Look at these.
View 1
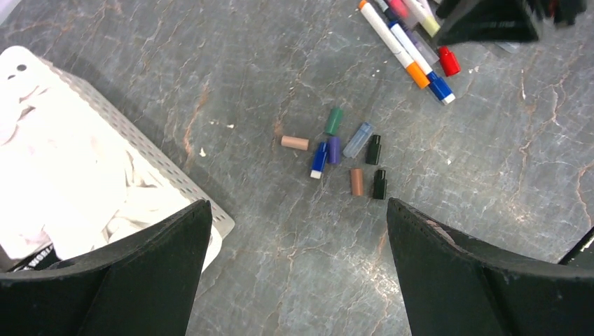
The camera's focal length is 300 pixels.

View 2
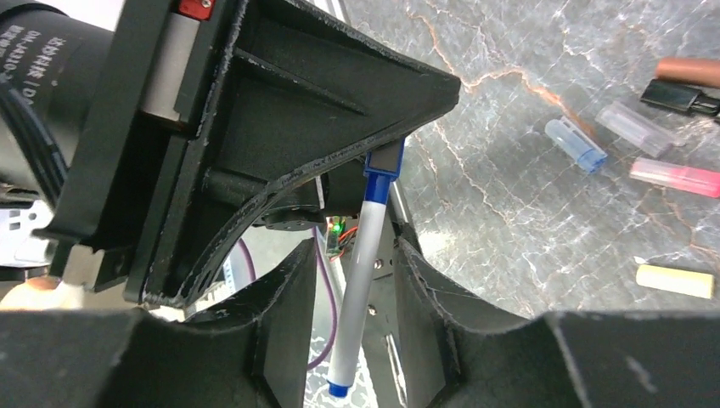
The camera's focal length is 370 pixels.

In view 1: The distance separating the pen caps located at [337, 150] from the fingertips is 20.4 centimeters.
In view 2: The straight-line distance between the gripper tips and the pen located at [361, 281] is 1.9 centimeters.
